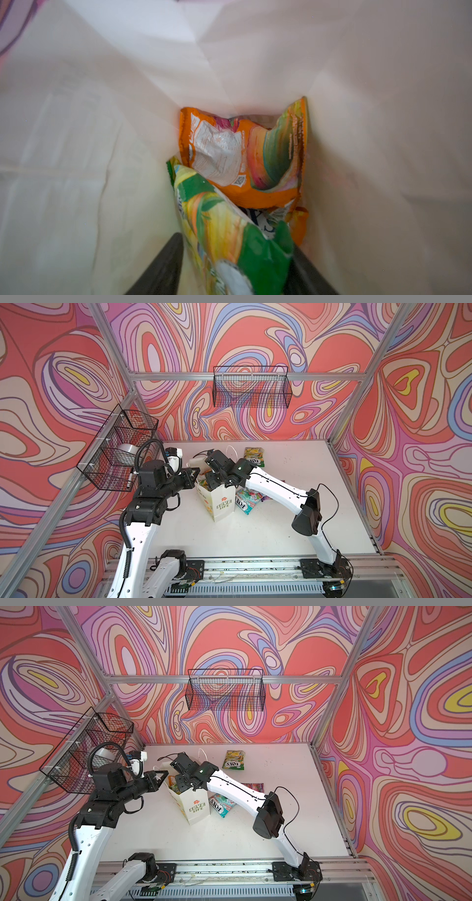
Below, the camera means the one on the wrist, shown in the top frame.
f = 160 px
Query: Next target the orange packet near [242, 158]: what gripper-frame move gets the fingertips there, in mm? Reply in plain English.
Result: 17 mm right, 6 mm up and 76 mm forward.
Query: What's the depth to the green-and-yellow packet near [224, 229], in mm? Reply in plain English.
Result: Close to 84 mm.
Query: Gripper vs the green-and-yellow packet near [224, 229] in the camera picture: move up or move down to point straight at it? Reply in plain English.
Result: The gripper should go up.
